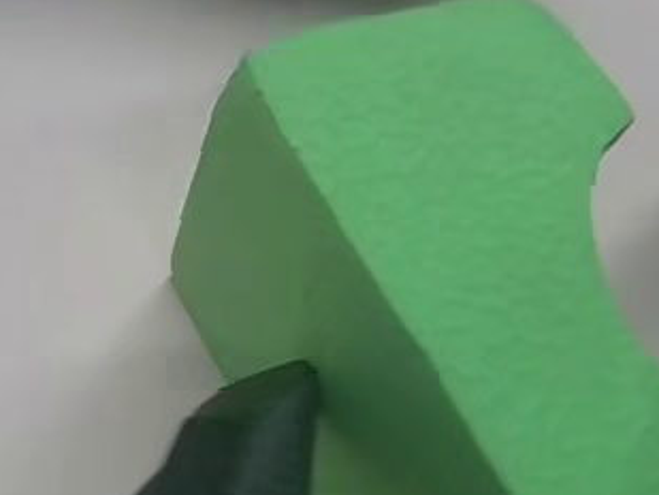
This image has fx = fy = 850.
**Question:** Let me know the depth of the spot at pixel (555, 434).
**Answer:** 7.8 cm

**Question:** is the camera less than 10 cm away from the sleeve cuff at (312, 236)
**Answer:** sleeve cuff not found

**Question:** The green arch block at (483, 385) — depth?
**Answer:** 8.1 cm

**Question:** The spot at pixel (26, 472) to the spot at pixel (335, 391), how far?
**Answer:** 3.6 cm

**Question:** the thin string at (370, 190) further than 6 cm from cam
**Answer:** can't see any thin string

